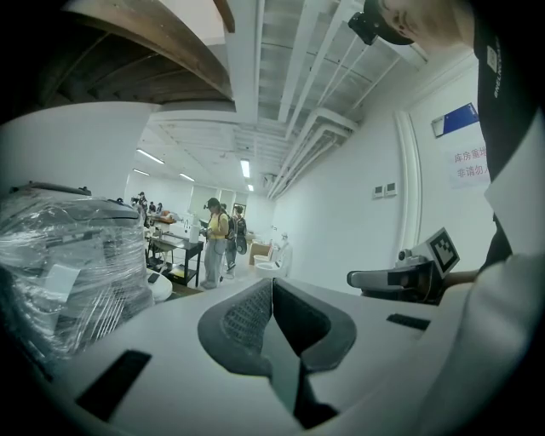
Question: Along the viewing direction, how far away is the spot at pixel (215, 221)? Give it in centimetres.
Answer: Close to 203.7 cm.

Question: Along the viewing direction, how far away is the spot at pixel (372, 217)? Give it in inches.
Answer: It's 33.6 in away.

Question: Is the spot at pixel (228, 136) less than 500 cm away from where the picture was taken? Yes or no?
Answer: Yes

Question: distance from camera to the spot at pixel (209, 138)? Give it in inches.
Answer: 91.7 in.

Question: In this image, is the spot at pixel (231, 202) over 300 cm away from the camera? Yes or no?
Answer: Yes

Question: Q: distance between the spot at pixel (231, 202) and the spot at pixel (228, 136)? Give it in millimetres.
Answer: ~3376 mm

